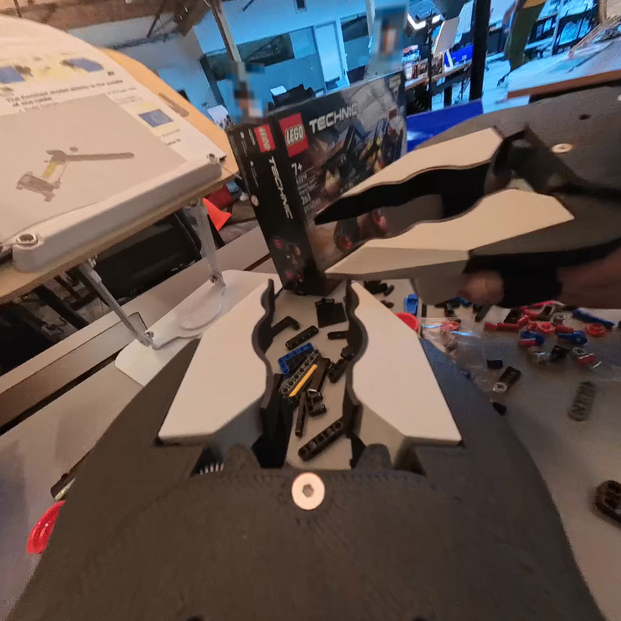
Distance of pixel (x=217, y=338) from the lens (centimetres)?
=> roughly 9.3 cm
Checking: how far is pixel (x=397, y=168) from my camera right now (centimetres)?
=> roughly 14.2 cm
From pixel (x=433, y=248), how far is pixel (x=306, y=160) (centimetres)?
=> roughly 19.4 cm
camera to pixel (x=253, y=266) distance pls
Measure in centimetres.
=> roughly 46.7 cm
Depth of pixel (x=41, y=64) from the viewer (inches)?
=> roughly 11.0 in
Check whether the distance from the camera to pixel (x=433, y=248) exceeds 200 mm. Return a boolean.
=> false
